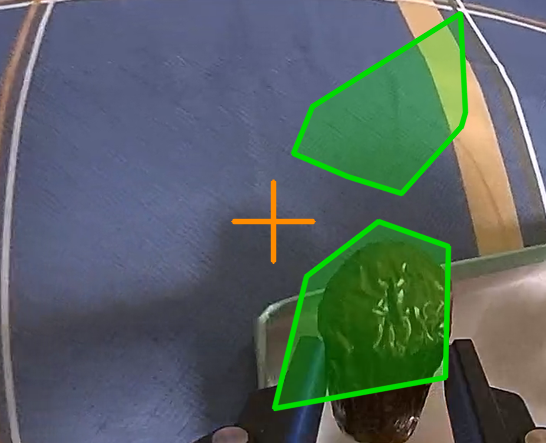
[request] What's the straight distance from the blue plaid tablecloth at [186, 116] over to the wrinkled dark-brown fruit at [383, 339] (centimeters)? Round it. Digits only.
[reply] 13
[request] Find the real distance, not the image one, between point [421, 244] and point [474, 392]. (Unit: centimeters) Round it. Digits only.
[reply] 10
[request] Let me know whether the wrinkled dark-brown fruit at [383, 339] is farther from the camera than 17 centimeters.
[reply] nope
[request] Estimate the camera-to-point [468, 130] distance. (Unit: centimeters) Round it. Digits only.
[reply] 21
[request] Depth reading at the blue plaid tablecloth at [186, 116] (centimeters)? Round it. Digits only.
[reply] 19
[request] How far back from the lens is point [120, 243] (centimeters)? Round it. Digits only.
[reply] 17
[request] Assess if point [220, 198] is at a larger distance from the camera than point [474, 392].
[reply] yep
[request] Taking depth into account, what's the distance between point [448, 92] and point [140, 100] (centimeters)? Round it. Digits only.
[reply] 14
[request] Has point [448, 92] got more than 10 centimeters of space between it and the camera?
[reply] yep
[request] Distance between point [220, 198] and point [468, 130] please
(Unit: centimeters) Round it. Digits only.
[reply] 12
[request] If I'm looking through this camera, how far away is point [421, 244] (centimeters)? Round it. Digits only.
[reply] 18
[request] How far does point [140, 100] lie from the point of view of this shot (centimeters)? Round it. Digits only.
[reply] 19
